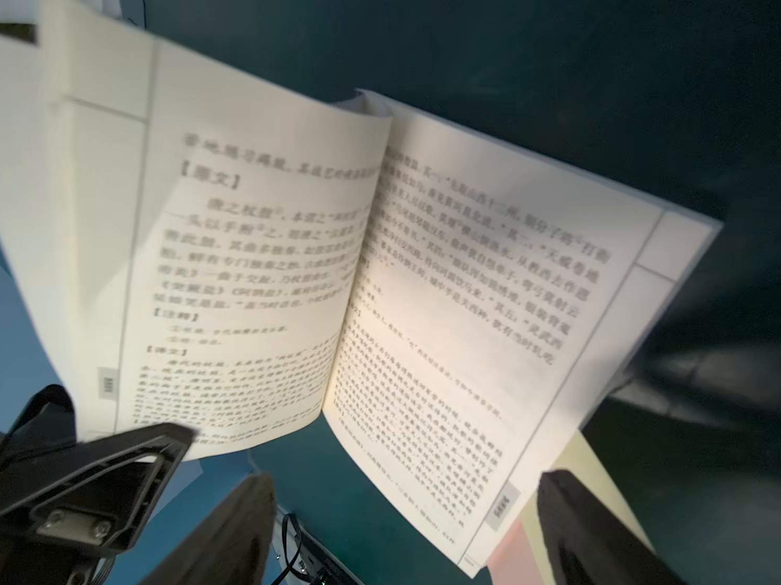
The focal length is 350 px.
Input: Give the lateral move that would center the gripper on the printed page located at (x=526, y=265). No need to be exact. Tell me briefly.
Output: Something like 0.04 m right.
Input: How much do I need to move up or down, in my own frame, to center the gripper on the printed page located at (x=526, y=265)? No need to be exact. Answer in a sentence.
Output: Move 0.05 m up.
Input: In gripper-forward terms, how far away is the printed page located at (x=526, y=265) from the tips? No need to be exact. Answer in a sentence.
Output: The printed page located at (x=526, y=265) is 0.05 m ahead.
